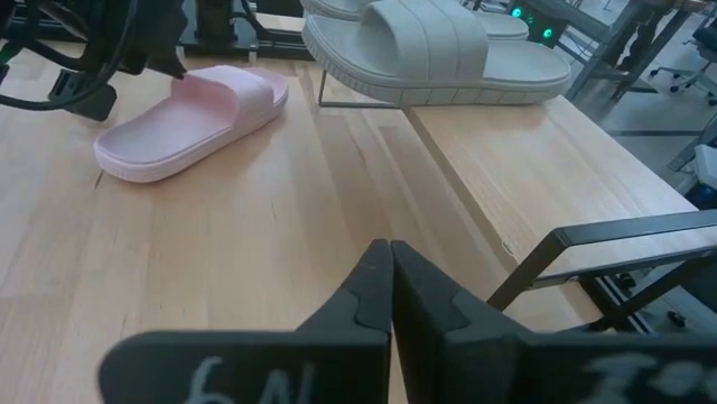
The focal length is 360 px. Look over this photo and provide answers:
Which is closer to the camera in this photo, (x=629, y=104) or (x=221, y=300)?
(x=221, y=300)

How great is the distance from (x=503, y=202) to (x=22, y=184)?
41.6 cm

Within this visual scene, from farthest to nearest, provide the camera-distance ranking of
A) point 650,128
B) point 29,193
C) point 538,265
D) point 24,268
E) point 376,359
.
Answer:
point 650,128 > point 29,193 > point 24,268 > point 538,265 > point 376,359

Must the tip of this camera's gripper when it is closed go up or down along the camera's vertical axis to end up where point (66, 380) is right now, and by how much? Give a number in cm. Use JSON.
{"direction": "down", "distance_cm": 10.0}

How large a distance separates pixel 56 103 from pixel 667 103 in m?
4.69

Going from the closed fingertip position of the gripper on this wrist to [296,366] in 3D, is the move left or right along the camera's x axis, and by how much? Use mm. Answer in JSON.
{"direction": "left", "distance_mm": 16}

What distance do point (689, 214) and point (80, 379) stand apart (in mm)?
402

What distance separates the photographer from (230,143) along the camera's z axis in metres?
0.43

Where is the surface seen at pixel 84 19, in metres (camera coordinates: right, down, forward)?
(-0.225, -0.148, 0.295)

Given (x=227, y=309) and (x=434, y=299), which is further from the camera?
(x=227, y=309)

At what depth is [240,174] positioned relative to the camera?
15.92 inches

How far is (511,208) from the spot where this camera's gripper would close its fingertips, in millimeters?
145

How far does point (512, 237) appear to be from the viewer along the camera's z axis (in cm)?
20.8

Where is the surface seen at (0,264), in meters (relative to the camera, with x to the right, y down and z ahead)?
(-0.277, 0.049, 0.279)

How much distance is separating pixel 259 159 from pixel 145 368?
16.16 inches

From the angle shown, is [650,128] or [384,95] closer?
[384,95]

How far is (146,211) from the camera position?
13.46 inches

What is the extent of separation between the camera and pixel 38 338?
9.82 inches

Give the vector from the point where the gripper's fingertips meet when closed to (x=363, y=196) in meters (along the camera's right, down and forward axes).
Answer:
(-0.004, -0.023, 0.314)

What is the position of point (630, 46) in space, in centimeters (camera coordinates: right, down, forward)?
(231.8, -130.8, 305.5)

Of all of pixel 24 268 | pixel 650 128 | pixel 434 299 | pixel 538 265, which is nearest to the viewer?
pixel 434 299

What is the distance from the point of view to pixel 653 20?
2.94 m

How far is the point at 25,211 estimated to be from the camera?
1.030 feet

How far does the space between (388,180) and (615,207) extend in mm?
252

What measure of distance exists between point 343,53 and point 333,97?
287 millimetres

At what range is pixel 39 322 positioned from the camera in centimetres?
25.6

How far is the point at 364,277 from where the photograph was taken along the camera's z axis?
0.257 feet
